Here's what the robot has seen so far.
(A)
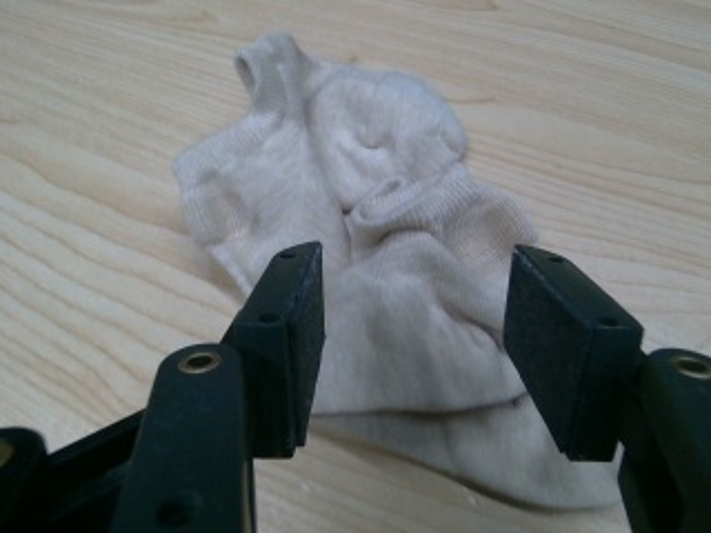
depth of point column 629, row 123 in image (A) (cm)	19.0
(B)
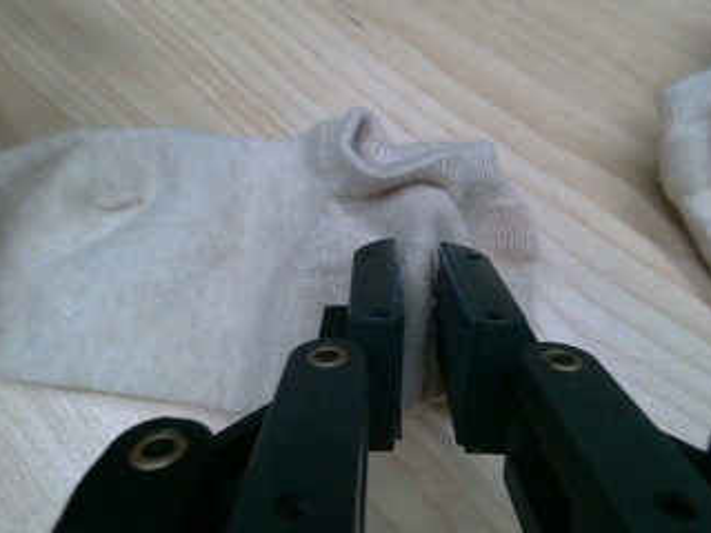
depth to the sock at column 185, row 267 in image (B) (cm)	13.1
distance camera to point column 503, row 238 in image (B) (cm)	11.0
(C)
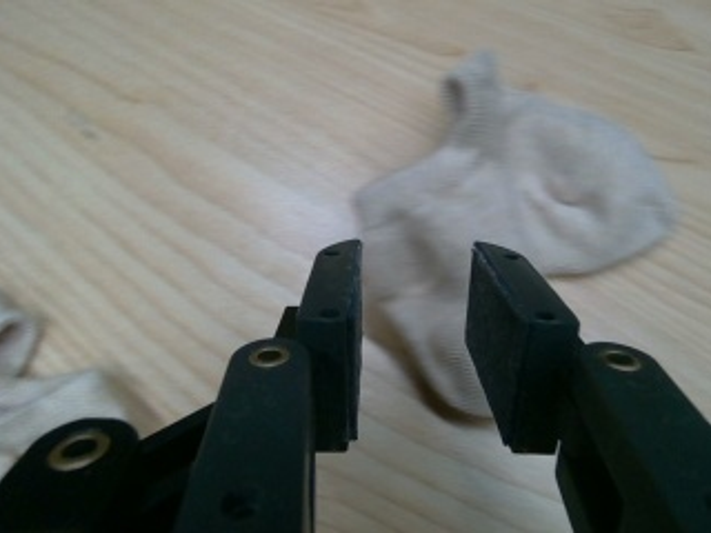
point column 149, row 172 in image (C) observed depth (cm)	16.6
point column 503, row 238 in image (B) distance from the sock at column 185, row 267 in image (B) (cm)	8.3
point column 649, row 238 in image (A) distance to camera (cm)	16.5
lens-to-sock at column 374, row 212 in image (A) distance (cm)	15.7
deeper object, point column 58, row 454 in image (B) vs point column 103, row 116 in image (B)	point column 103, row 116 in image (B)
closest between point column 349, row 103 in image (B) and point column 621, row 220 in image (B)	point column 621, row 220 in image (B)
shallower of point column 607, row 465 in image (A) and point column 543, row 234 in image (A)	point column 607, row 465 in image (A)
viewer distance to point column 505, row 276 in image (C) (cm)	8.6
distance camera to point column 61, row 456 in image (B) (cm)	11.6
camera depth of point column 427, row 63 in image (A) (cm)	21.4
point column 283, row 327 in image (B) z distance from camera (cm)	10.5
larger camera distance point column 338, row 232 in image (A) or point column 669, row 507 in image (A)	point column 338, row 232 in image (A)
